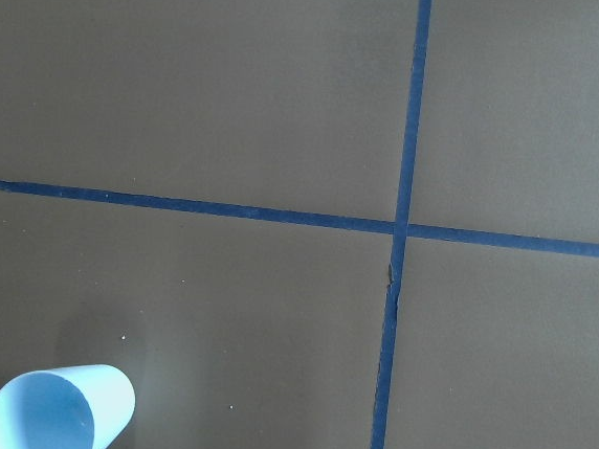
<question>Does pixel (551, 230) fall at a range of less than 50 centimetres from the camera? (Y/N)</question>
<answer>Y</answer>
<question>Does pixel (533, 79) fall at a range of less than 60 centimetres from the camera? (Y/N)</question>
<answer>Y</answer>
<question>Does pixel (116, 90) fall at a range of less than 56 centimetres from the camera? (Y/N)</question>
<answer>Y</answer>
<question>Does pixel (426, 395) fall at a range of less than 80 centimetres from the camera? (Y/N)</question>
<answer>Y</answer>
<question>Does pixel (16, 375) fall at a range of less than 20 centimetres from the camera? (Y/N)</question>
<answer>N</answer>
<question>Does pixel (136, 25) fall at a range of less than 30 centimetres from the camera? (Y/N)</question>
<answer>N</answer>
